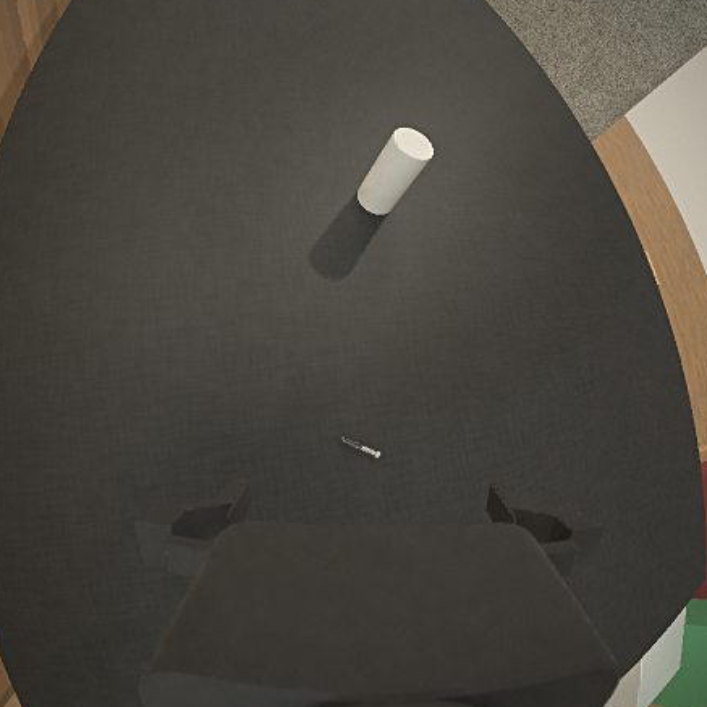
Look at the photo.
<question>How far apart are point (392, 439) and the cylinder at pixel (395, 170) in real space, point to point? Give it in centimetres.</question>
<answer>17.3 cm</answer>
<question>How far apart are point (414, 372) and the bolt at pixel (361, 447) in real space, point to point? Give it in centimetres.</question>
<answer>6.3 cm</answer>
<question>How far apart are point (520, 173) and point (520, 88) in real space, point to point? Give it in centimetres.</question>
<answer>22.3 cm</answer>
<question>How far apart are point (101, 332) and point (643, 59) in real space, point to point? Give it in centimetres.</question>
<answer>134.6 cm</answer>
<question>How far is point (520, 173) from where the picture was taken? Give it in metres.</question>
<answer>Looks like 0.381 m.</answer>
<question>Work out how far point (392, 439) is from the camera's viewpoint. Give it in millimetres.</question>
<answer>Looks like 244 mm.</answer>
